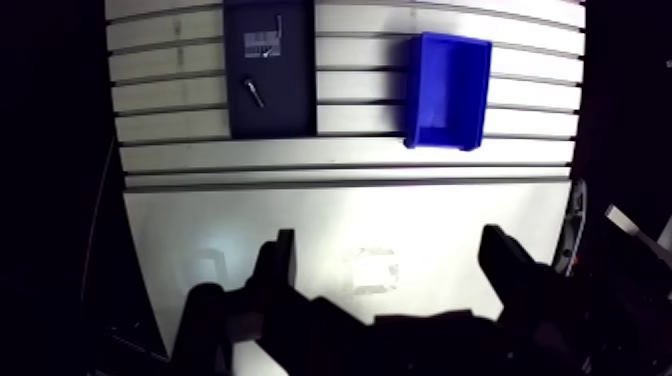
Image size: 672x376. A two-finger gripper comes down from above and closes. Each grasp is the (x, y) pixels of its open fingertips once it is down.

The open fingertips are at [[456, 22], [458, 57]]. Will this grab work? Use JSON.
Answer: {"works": true}

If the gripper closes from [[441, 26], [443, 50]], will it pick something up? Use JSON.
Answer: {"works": true}

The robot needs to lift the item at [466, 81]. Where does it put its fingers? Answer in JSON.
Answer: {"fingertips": [[402, 96], [424, 101]]}

